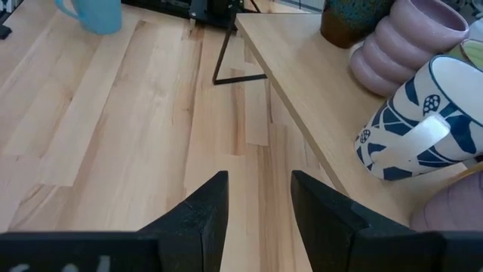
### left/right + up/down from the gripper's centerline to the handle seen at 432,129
Right by 12.8 centimeters, then up by 0.0 centimeters.

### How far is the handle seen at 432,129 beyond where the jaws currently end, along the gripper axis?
7.0 centimeters.

